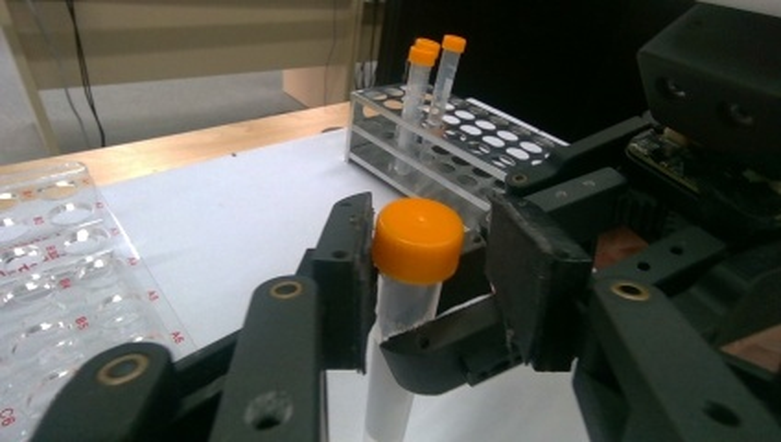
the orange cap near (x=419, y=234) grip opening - 2 centimeters
